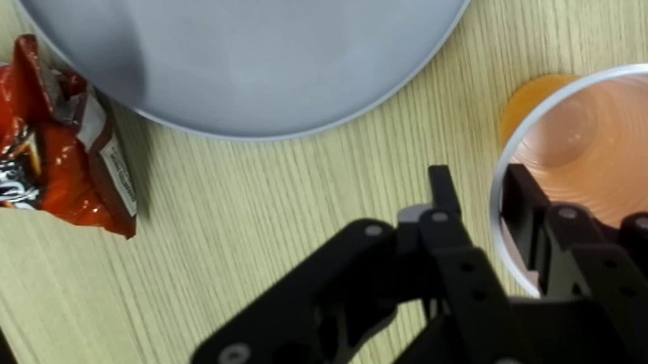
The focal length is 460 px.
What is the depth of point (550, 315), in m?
0.093
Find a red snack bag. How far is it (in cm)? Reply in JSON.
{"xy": [68, 163], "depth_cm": 23.0}
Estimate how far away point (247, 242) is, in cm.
30.2
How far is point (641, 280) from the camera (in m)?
0.093
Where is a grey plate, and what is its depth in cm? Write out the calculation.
Location: (257, 24)
Endpoints: (38, 32), (450, 32)
Apparent size = 450 - 38 = 412 px
Actual size: about 22.2 cm
Distance from the camera = focal length * actual size / apparent size = 460 * 22.2 / 412 = 24.8 cm
